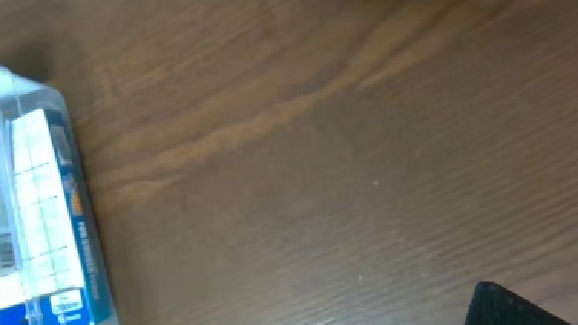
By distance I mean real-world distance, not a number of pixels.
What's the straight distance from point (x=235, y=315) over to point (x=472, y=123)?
Best guess: 20.5 cm.
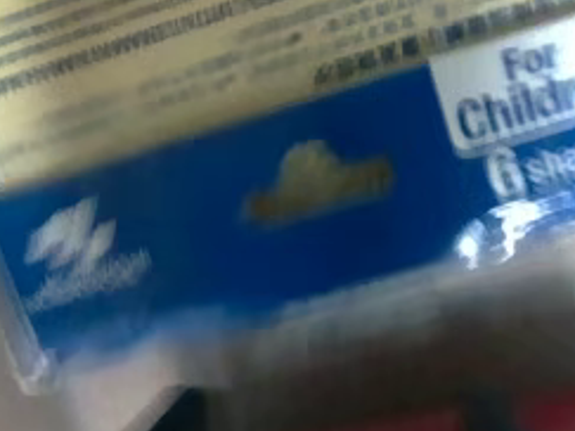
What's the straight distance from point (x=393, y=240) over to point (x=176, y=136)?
Best guess: 3.4 cm.
